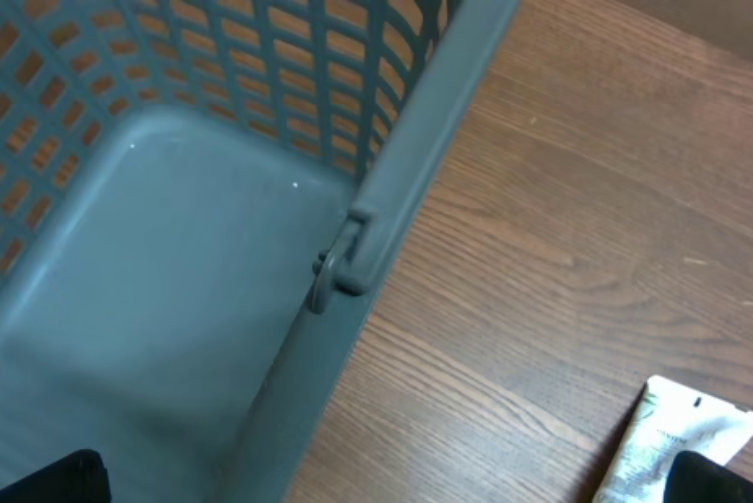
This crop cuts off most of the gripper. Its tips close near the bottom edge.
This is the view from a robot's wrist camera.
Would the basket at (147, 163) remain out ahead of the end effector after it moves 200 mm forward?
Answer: yes
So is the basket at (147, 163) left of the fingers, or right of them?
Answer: left
